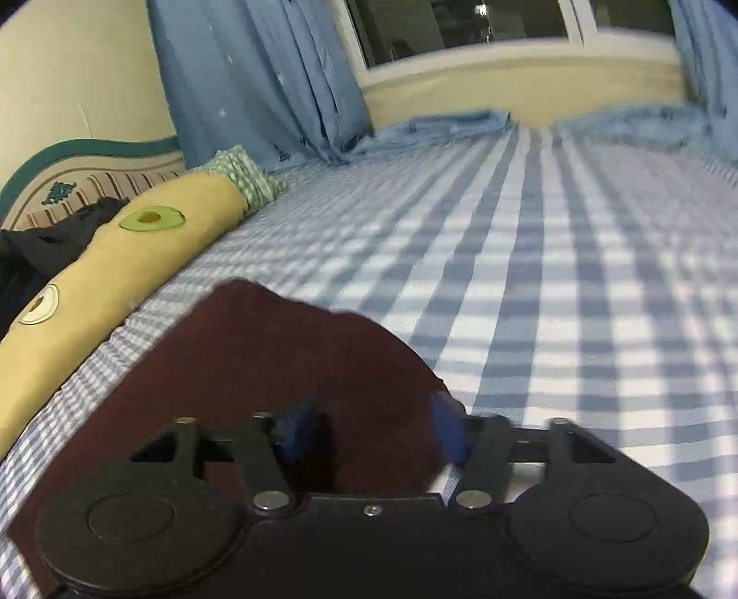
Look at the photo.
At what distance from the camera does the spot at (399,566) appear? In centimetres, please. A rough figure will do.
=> 4 centimetres.
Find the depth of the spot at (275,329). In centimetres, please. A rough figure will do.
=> 25 centimetres.
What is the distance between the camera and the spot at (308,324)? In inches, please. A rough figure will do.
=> 10 inches.
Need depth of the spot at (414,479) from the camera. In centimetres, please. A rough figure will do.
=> 13 centimetres.
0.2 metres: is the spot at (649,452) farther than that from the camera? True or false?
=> False.
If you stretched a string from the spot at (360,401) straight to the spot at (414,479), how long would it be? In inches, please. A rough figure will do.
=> 2 inches.
